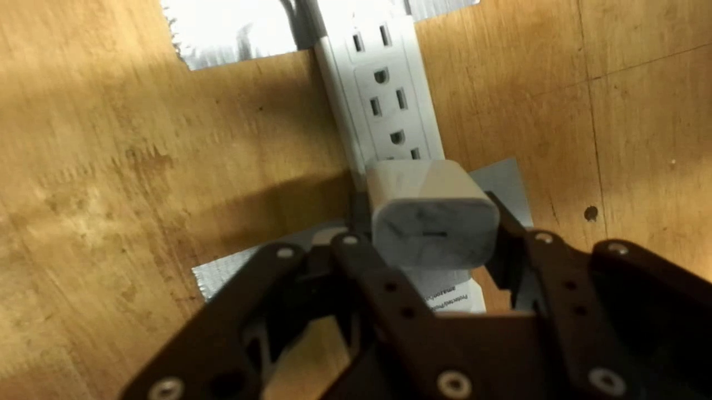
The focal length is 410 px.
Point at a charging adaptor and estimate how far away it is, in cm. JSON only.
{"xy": [431, 217], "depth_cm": 14.0}
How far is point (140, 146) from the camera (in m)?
0.193
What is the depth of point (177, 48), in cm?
18.9
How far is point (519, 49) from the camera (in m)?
0.225
